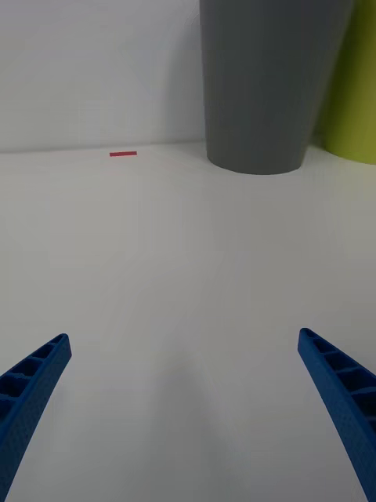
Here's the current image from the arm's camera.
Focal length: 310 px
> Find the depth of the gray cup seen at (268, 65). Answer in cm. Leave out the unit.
36.1
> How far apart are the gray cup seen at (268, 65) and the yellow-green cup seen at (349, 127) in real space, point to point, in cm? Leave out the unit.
20.3
